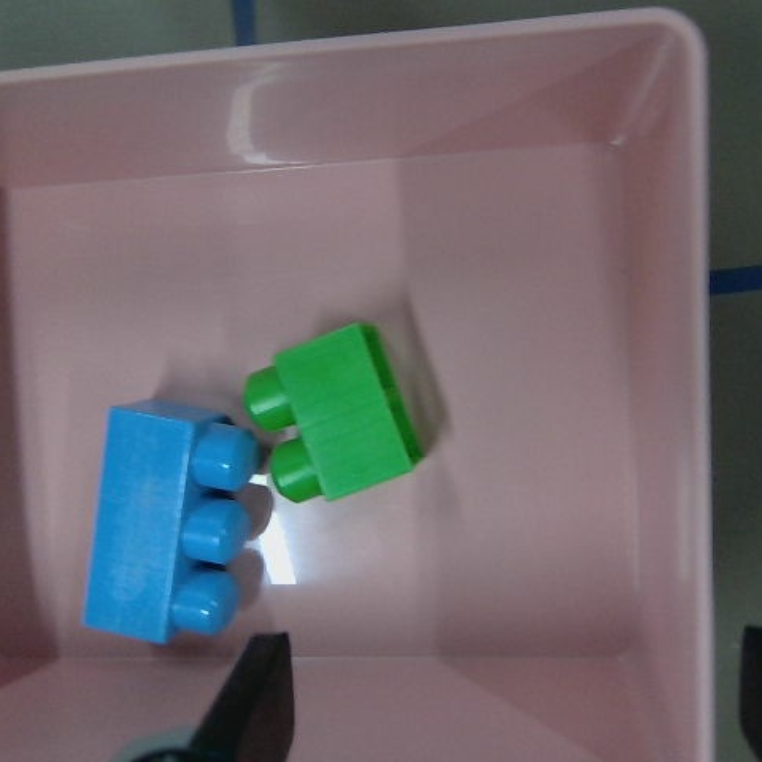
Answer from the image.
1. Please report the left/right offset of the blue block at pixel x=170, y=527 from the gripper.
Left 0.130 m
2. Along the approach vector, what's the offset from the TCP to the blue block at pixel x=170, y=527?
0.141 m
